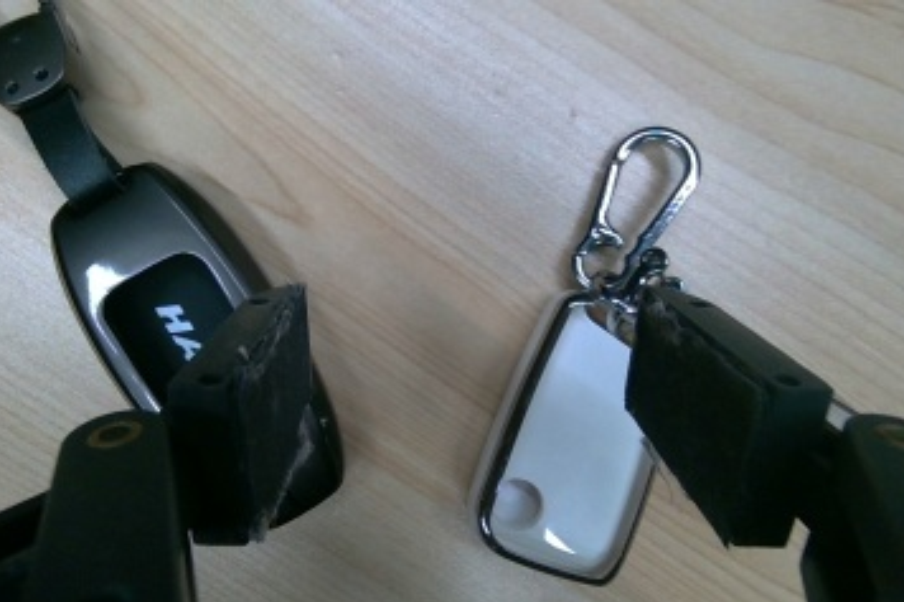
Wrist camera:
### The key fob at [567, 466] vs the silver carabiner: which one is larger in actual size?
the key fob

### To be centred horizontally in the shot, must the silver carabiner move to the right or to the left?
left

### How should the silver carabiner at [603, 283] be displaced, using the camera's left/right, up/down and forward/back directions, so that it sits where the key fob at [567, 466] is?
left 0.010 m, down 0.045 m, back 0.003 m

